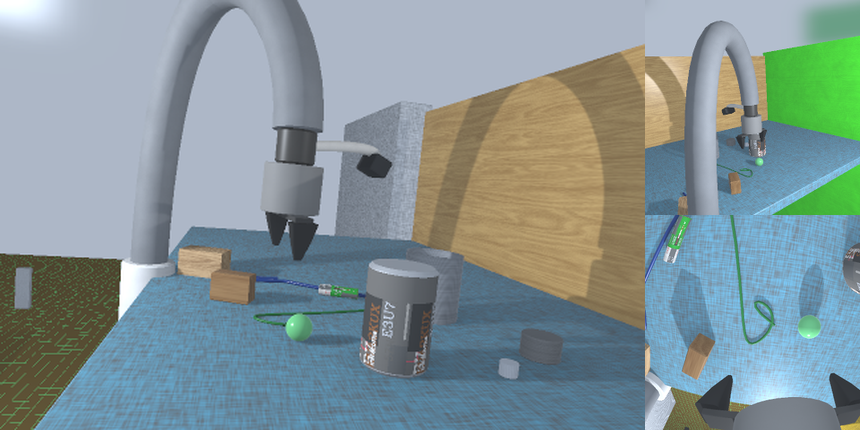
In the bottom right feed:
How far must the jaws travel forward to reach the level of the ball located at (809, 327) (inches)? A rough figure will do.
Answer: 3 in forward.
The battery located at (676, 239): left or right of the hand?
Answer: Left.
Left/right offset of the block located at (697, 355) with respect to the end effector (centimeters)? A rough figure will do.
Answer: Just about 11 cm to the left.
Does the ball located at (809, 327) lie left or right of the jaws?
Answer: It's right for the ball located at (809, 327).
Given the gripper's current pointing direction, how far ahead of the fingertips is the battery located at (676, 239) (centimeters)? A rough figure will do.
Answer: About 8 cm, forward only.
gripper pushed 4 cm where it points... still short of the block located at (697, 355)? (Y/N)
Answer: Y
